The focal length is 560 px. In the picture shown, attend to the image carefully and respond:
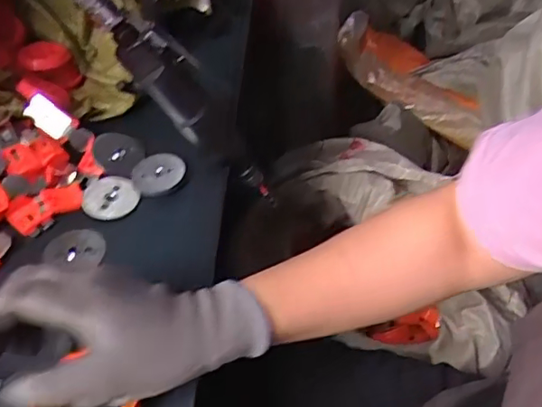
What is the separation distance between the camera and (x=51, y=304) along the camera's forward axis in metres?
0.309

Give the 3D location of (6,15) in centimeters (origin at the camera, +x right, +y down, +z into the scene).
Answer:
(-27.2, -19.3, 58.2)

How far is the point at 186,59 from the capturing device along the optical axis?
0.456m

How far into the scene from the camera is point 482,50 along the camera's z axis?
3.804 ft

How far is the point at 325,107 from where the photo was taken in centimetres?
120.7

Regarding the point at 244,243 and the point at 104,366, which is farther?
the point at 244,243

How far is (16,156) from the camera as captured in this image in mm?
479

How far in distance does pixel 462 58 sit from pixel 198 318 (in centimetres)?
100.3

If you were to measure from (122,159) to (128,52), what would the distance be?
12.2 centimetres

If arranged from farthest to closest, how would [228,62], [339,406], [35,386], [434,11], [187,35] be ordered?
1. [434,11]
2. [228,62]
3. [187,35]
4. [339,406]
5. [35,386]

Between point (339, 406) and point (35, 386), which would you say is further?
point (339, 406)

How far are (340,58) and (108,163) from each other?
2.298ft

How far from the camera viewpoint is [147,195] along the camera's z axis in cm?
48.5

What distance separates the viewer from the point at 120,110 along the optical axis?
0.576 meters

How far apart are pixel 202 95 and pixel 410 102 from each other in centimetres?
83.5

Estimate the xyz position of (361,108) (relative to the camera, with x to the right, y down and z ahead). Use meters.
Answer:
(0.216, -0.224, 1.328)

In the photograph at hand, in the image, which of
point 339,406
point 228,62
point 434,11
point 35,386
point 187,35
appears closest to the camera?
point 35,386

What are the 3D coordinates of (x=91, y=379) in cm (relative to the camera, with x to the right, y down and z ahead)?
(-9.8, 9.6, 30.8)

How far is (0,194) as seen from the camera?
1.493 ft

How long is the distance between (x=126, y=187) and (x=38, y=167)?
0.242ft

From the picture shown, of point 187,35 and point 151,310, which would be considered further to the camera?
point 187,35

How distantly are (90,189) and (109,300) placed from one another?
7.73 inches

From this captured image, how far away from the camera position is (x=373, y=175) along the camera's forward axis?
743 millimetres
